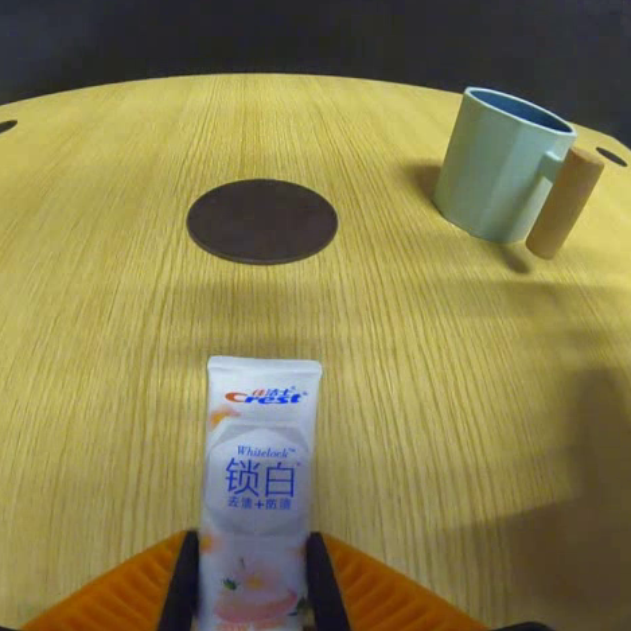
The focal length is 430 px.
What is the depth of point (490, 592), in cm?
13.3
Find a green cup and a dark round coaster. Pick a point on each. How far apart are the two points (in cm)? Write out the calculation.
Green cup: at (507, 144), depth ≈ 18.6 cm
Dark round coaster: at (263, 222), depth ≈ 26.0 cm
Offset across the image ≈ 14.5 cm
Depth offset = 26.0 - 18.6 = 7.4 cm
Straight-line distance = sqrt(offset across the image^2 + depth offset^2) = sqrt(14.5^2 + 7.4^2) = 16.3 cm
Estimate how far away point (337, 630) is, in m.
0.084
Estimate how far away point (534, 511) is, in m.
0.152
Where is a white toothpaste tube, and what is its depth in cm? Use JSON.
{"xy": [263, 390], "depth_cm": 13.5}
